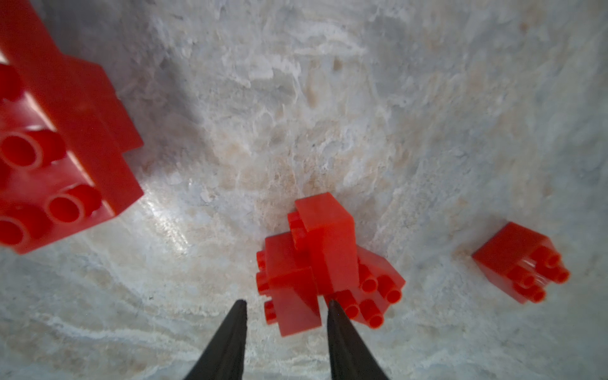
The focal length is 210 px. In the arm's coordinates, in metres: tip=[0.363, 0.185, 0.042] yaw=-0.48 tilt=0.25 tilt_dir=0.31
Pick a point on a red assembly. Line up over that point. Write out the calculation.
Red assembly: pixel (313, 262)
Going straight down, the gripper lands at: (292, 312)
Error right in the image ~ 0.009 m
Error up in the image ~ 0.025 m
Image right, in the arm's axes = (cos(yaw), sin(yaw)) = (cos(-0.48), sin(-0.48)) = (0.887, -0.462)
Image up, in the arm's axes = (-sin(yaw), cos(yaw)) = (0.462, 0.887)
Move = error right * image right + error up * image up = 0.009 * (0.887, -0.462) + 0.025 * (0.462, 0.887) = (0.020, 0.018) m
New position = tip + move = (0.363, 0.185) + (0.020, 0.018) = (0.383, 0.203) m
Distance to move = sqrt(0.020**2 + 0.018**2) = 0.027 m
Lined up already (within 0.02 m)? 0.027 >= 0.02, so no
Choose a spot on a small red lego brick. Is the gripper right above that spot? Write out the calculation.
Small red lego brick: pixel (321, 224)
Going straight down, the gripper lands at: (292, 312)
Error right in the image ~ 0.011 m
Error up in the image ~ 0.040 m
Image right, in the arm's axes = (cos(yaw), sin(yaw)) = (cos(-0.48), sin(-0.48)) = (0.887, -0.462)
Image up, in the arm's axes = (-sin(yaw), cos(yaw)) = (0.462, 0.887)
Move = error right * image right + error up * image up = 0.011 * (0.887, -0.462) + 0.040 * (0.462, 0.887) = (0.028, 0.030) m
New position = tip + move = (0.363, 0.185) + (0.028, 0.030) = (0.391, 0.215) m
Distance to move = sqrt(0.028**2 + 0.030**2) = 0.041 m
Lined up (within 0.02 m)? 0.041 >= 0.02, so no
